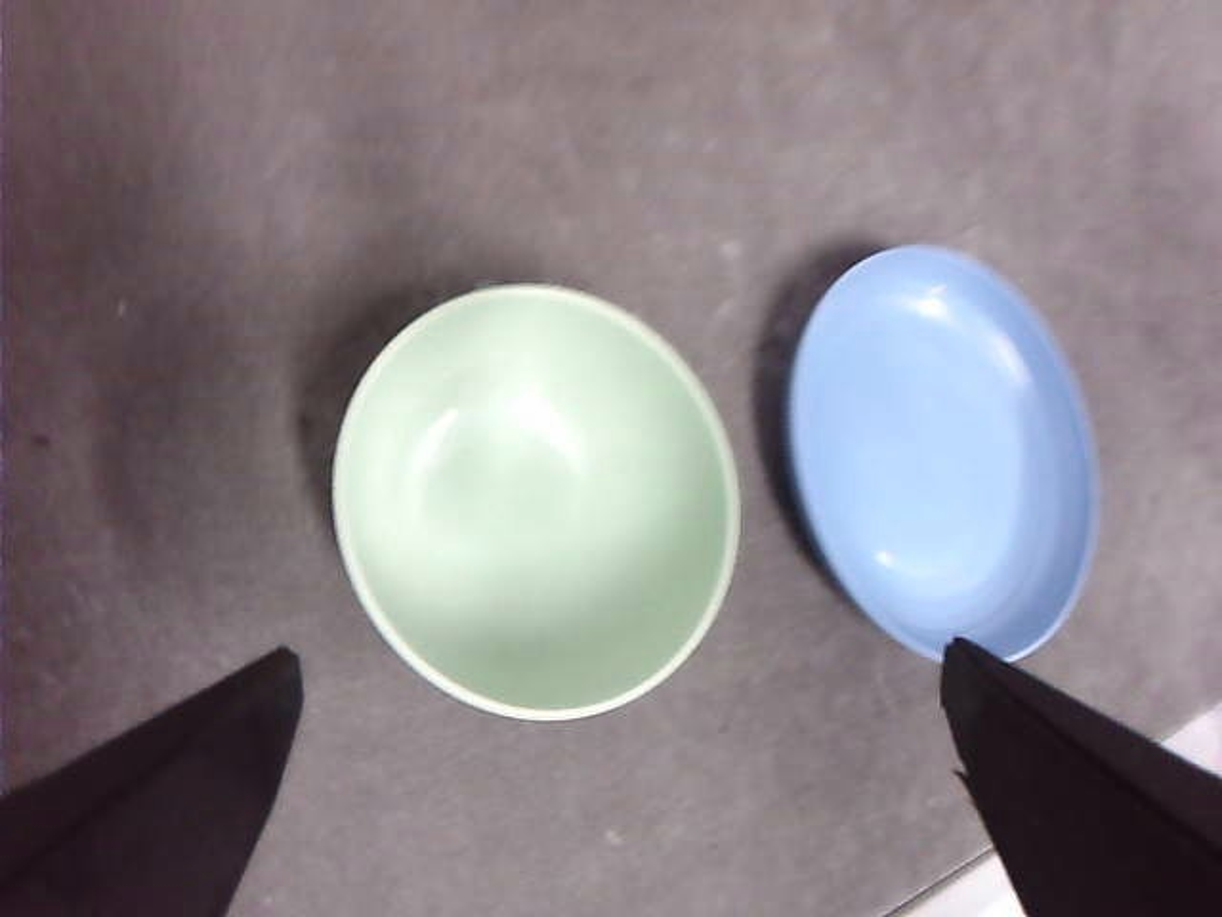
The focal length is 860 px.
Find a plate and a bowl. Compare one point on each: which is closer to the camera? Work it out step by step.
Plate: at (942, 449), depth ≈ 43.6 cm
Bowl: at (537, 501), depth ≈ 31.9 cm
Depths: 31.9 < 43.6
Closer to the camera: bowl
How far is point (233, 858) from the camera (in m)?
0.10
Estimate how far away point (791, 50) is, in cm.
43.8
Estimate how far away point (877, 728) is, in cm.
39.0
